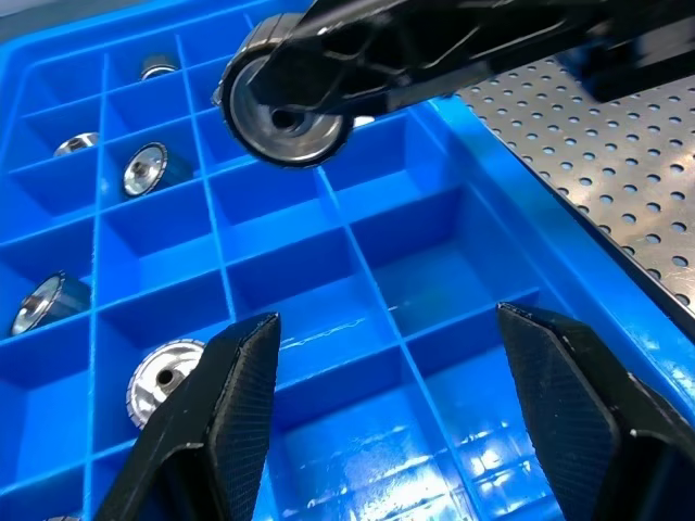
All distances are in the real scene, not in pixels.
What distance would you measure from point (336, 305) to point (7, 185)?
16.9 cm

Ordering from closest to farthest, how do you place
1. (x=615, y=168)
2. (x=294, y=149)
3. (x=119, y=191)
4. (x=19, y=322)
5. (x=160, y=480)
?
(x=160, y=480)
(x=294, y=149)
(x=19, y=322)
(x=119, y=191)
(x=615, y=168)

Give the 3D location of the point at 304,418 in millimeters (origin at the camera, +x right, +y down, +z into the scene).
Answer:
(-17, 60, 166)

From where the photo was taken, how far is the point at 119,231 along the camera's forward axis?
0.20 meters

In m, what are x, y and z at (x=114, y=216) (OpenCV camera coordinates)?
(-0.105, -0.021, 0.191)

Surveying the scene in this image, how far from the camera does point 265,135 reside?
124 mm

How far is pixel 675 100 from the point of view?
0.30 metres

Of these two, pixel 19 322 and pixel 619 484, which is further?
pixel 19 322

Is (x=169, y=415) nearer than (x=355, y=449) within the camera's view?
Yes

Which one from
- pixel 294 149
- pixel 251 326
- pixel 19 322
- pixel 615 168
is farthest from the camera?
pixel 615 168

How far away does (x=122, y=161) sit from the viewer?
0.22m

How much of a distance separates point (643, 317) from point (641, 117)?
0.24m

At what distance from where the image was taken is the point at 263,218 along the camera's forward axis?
220mm

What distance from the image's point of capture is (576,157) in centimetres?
26.5

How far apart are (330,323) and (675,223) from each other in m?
0.21

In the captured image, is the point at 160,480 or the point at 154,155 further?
the point at 154,155

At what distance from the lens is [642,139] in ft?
0.91

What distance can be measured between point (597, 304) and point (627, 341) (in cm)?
1.2

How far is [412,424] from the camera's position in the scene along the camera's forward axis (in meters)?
0.16

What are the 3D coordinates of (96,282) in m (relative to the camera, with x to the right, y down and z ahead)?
(-0.101, 0.008, 0.170)

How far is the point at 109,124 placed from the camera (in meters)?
0.22
